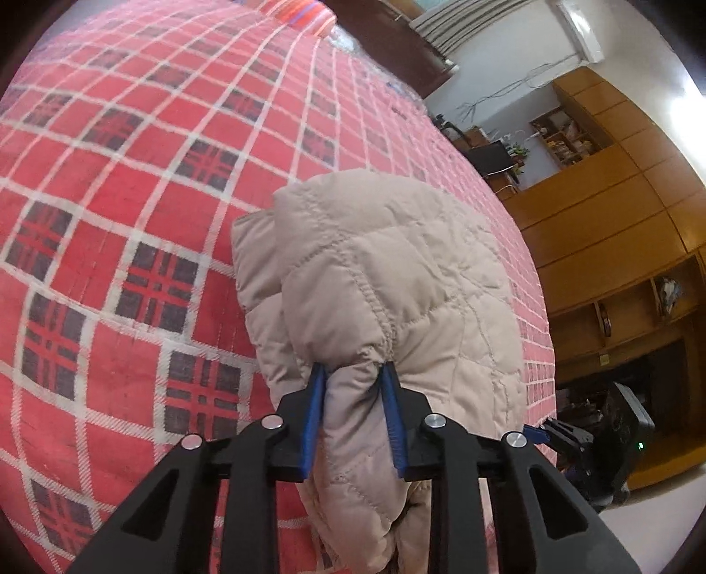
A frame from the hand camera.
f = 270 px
Query: How much is the distance from the surface at (224, 194) to the beige quilted puffer jacket seen at (397, 264)?
Options: 5.1 inches | 19.5 inches | 12.5 inches | 8.0 inches
Result: 5.1 inches
Query: What depth would a depth sensor at the camera report for the beige quilted puffer jacket seen at (397, 264)?
Options: 5.1 inches | 9.9 inches
Result: 5.1 inches
Query: Checking: how far is the surface at (409, 90) from my camera right now?
Options: 36.0 inches | 77.0 inches | 165.0 inches
Result: 77.0 inches
Query: How far apart, point to point, are the surface at (244, 166) and the surface at (516, 179)?
Options: 61.7 inches | 33.1 inches | 114.9 inches | 213.9 inches
Result: 114.9 inches
Query: Find the distance between the surface at (523, 276) and the camera.
Options: 46.0 inches | 26.6 inches
Result: 26.6 inches
Query: If you measured straight from the surface at (409, 90) to the surface at (523, 276) with a ruler, what would you get?
Options: 90.6 inches | 60.0 inches
Result: 90.6 inches
Query: Work out how far the surface at (212, 382) is from the camera's viewpoint.
Options: 7.6 inches | 3.6 inches | 11.2 inches | 5.2 inches
Result: 5.2 inches
Query: The surface at (224, 194) vs the surface at (516, 179): is the first one nearer the camera?
Options: Yes | No
Result: Yes
